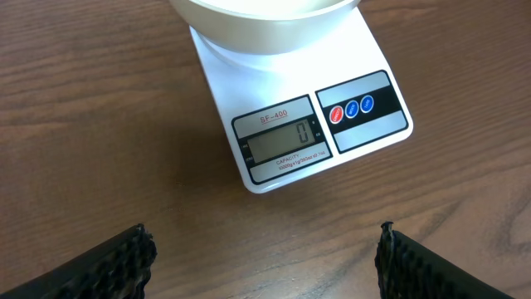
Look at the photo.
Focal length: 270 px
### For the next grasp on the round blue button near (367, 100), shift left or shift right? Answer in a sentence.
To bring the tool in line with the round blue button near (367, 100), nudge it right.

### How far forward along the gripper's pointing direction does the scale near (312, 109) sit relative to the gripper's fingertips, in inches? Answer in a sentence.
For the fingertips to be even with the scale near (312, 109), the arm must advance 5.6 inches.

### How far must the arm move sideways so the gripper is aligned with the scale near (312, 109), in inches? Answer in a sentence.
Seen from the wrist camera, the scale near (312, 109) is offset from the fingertips by 1.5 inches right.

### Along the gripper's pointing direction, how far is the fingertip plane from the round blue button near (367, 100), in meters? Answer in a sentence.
The round blue button near (367, 100) lies ahead of the gripper tips, along the gripper axis, by 0.151 meters.

